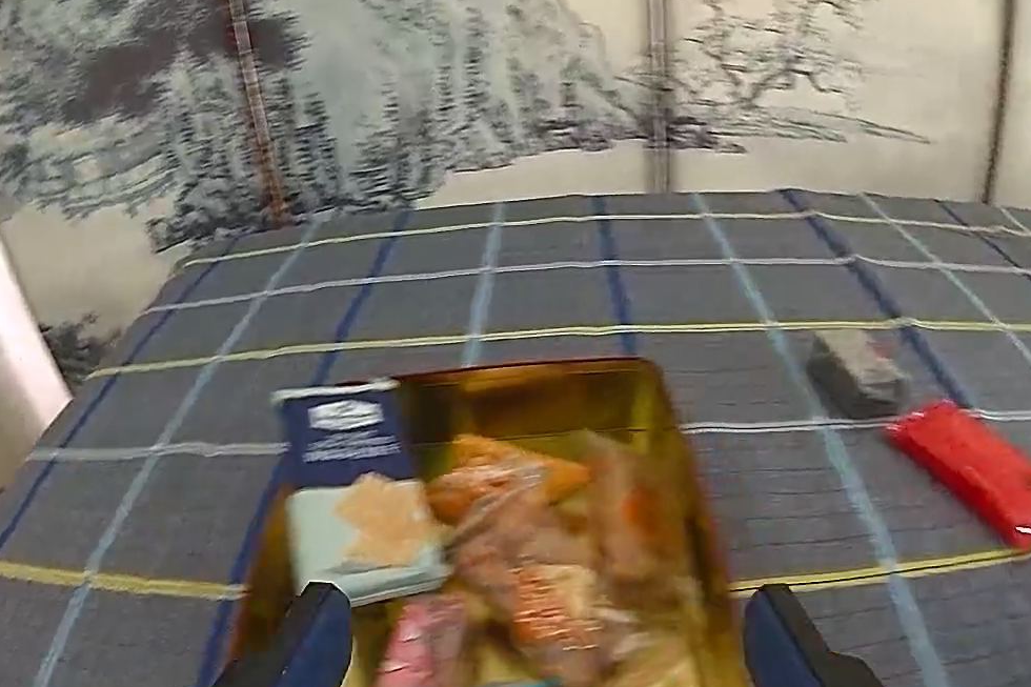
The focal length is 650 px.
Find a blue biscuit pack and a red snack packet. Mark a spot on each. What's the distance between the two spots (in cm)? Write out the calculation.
Blue biscuit pack: at (363, 532), depth ≈ 24.0 cm
Red snack packet: at (994, 480), depth ≈ 28.3 cm
Gap in the image plane ≈ 30.6 cm
Depth gap = 28.3 - 24.0 = 4.3 cm
Straight-line distance = √(gap in the image plane² + depth gap²) = √(30.6² + 4.3²) = 30.9 cm
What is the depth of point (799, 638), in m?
0.088
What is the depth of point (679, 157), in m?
0.761
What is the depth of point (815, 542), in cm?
28.4
